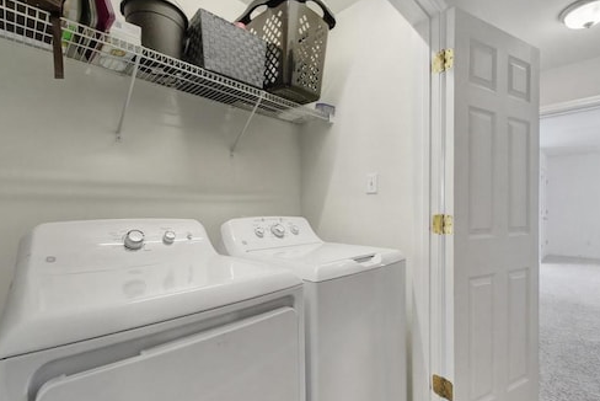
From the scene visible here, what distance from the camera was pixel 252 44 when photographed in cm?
142

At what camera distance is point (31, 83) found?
3.73 ft

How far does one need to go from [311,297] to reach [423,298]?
0.76 m

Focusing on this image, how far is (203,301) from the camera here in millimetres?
699

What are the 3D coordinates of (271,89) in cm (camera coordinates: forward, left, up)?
(159, 16, 57)

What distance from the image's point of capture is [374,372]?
1.21 m

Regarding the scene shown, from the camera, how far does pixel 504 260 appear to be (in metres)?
1.60

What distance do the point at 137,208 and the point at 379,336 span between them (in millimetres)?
1208

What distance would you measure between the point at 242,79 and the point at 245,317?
1038 mm

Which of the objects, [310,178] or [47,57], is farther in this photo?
[310,178]

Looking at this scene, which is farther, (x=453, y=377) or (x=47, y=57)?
(x=453, y=377)

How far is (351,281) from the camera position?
111 centimetres

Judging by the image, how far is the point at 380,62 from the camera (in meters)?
1.80

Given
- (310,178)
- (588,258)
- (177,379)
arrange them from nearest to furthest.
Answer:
(177,379), (310,178), (588,258)

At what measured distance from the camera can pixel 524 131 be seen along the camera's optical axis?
1.72 m

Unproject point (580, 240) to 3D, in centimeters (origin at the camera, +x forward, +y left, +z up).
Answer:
(712, -616, -90)

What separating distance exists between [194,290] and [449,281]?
1182 mm

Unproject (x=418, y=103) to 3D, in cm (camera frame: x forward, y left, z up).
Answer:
(154, -56, 46)

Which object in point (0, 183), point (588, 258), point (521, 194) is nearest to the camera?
point (0, 183)

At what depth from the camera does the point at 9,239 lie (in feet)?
3.50

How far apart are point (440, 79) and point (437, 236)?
724 millimetres

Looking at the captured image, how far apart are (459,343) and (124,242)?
147 centimetres

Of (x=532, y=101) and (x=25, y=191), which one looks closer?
(x=25, y=191)
